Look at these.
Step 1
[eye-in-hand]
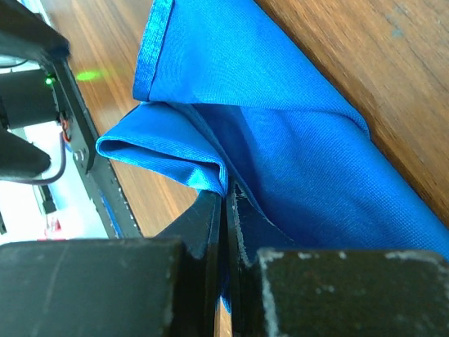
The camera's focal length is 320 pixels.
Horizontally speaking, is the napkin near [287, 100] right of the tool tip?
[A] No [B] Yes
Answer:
B
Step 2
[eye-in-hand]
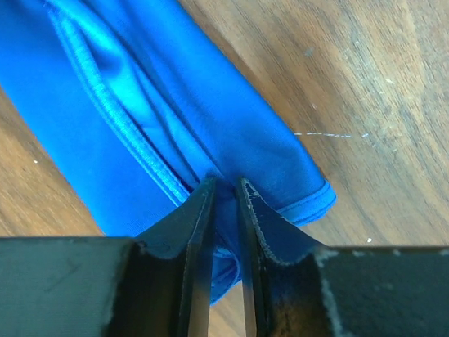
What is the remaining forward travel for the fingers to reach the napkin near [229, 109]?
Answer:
1.7 centimeters
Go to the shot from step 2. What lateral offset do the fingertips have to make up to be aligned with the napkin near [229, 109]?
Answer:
Right 0.2 centimeters
